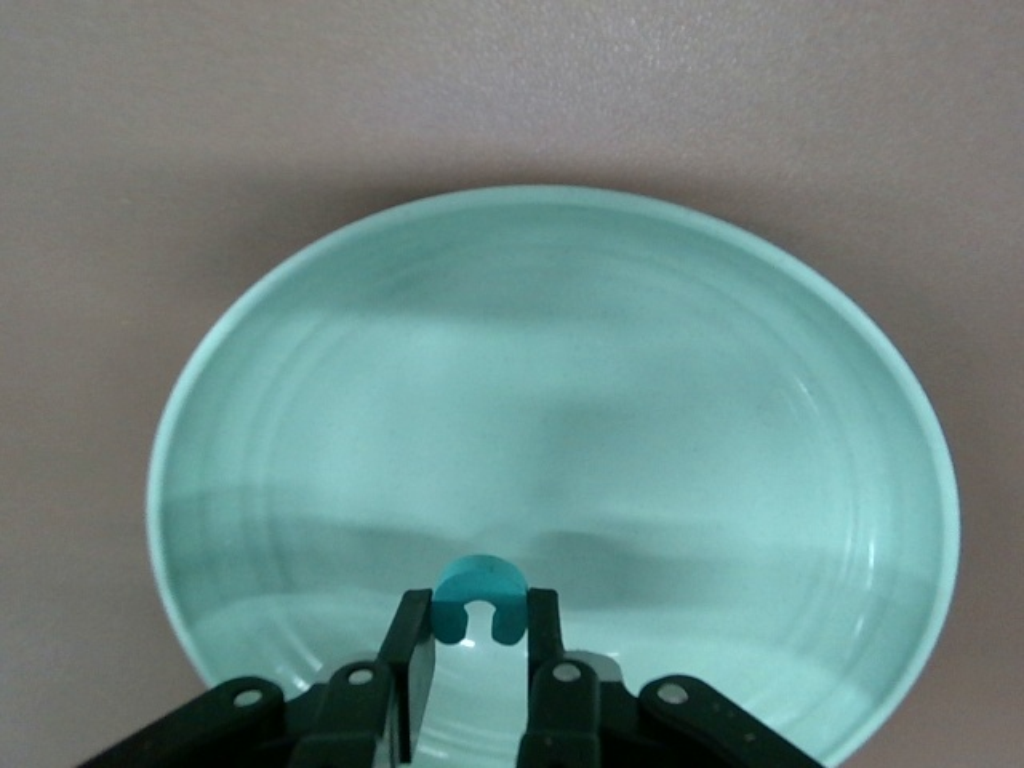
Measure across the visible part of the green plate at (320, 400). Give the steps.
True size ≈ 18.0 cm
Opposite edges: (166, 407), (956, 510)
Apparent size = √((956 - 166)² + (510 - 407)²) = 797 px
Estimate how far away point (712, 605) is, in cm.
17.6
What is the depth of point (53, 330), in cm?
16.3
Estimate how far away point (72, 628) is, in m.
0.202
